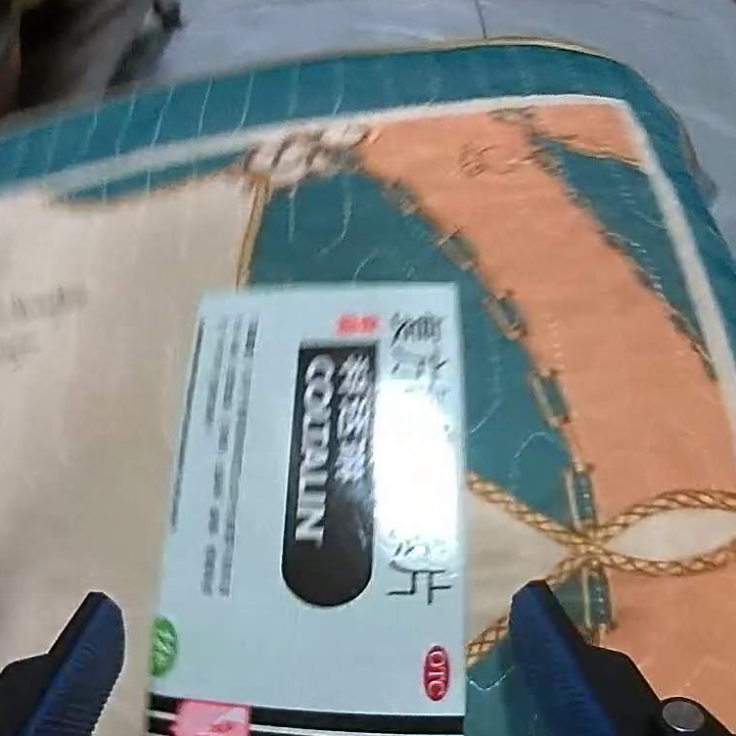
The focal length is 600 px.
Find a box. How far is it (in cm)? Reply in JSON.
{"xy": [309, 626], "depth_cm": 13.7}
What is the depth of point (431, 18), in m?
0.601
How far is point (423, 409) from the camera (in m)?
0.152
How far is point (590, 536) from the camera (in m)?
0.131
